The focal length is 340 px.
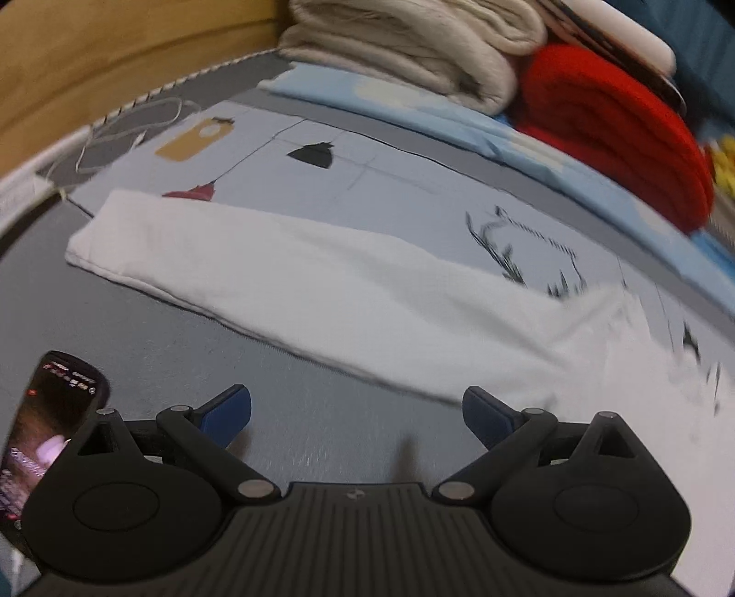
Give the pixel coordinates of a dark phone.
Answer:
(50,432)

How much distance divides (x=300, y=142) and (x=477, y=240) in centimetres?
26.8

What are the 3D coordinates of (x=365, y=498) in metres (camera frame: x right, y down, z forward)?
(0.001, 0.037, 0.059)

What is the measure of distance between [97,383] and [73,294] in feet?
0.350

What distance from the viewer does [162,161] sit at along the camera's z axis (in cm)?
36.6

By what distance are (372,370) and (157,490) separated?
20.2cm

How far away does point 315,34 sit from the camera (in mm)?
616

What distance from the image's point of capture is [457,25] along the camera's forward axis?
48.8 cm

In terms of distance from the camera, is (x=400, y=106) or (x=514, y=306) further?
(x=400, y=106)

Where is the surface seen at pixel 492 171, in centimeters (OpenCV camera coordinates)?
(21.0, -21.1, 48.0)

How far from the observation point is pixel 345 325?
10.55 inches

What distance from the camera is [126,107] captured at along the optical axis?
0.452 meters

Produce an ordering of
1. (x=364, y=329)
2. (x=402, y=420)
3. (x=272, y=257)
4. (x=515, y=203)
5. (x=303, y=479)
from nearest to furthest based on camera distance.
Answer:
(x=303, y=479) → (x=402, y=420) → (x=364, y=329) → (x=272, y=257) → (x=515, y=203)

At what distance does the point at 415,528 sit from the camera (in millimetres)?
50

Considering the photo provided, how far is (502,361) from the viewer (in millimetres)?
271

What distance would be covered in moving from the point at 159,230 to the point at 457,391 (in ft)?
1.019

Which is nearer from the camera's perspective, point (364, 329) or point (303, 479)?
point (303, 479)

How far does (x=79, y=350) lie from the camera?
0.209 metres
